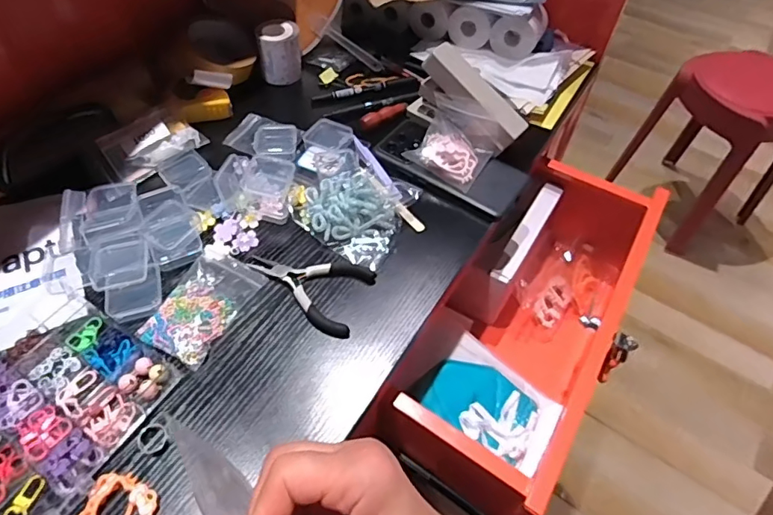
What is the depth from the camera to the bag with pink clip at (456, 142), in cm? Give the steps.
Edges: (436, 102), (509, 144)
Real size parallel to the image plane ~ 9.1 cm
Apparent size = sqrt((509 - 436)**2 + (144 - 102)**2) = 84 px
Focal length ~ 500 px
Depth = focal length * real size / apparent size = 500 * 9.1 / 84 = 54.2 cm
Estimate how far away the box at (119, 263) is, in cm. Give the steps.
Edges: (89, 272), (149, 256)
Real size parallel to the image plane ~ 5.5 cm
Apparent size = sqrt((149 - 89)**2 + (272 - 256)**2) = 62 px
Depth = focal length * real size / apparent size = 500 * 5.5 / 62 = 44.4 cm
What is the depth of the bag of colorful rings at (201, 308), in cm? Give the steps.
Edges: (238, 260), (166, 353)
Real size parallel to the image plane ~ 10.1 cm
Apparent size = sqrt((238 - 166)**2 + (353 - 260)**2) = 118 px
Depth = focal length * real size / apparent size = 500 * 10.1 / 118 = 42.8 cm
